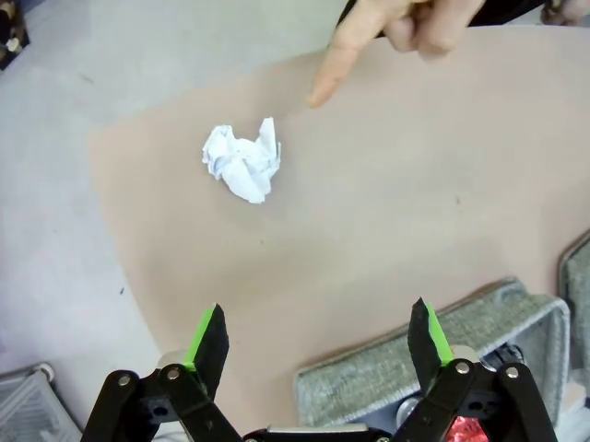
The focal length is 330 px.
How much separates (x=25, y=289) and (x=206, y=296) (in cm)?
135.9

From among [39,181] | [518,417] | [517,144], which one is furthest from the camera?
[39,181]

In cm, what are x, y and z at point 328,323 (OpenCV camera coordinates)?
(2.8, 9.0, 30.0)

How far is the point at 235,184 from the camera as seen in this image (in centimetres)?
25.4

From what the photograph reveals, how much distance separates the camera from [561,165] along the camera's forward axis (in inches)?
12.25

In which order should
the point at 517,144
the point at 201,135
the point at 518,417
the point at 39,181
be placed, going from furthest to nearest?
the point at 39,181
the point at 517,144
the point at 201,135
the point at 518,417

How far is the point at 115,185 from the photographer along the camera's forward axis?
26.8cm

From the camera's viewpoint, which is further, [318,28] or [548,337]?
[318,28]

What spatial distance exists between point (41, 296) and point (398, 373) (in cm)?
143.6

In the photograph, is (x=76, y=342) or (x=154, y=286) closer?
(x=154, y=286)

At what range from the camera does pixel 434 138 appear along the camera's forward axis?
291 millimetres

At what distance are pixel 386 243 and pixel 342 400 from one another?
0.14m

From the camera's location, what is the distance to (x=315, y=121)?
27.9 centimetres

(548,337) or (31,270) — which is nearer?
(548,337)

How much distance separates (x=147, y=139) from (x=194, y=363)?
8.88 inches

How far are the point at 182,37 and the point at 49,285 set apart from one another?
3.702 feet

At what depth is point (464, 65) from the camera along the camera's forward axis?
0.29m

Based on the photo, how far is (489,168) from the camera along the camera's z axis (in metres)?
0.30

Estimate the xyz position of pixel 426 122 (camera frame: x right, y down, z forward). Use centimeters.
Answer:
(12.1, -9.7, 28.9)

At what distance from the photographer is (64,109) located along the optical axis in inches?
41.31

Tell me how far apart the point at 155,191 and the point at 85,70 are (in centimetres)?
122.2

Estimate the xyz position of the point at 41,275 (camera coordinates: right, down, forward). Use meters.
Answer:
(-1.054, 0.205, 1.078)

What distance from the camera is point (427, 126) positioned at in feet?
0.95
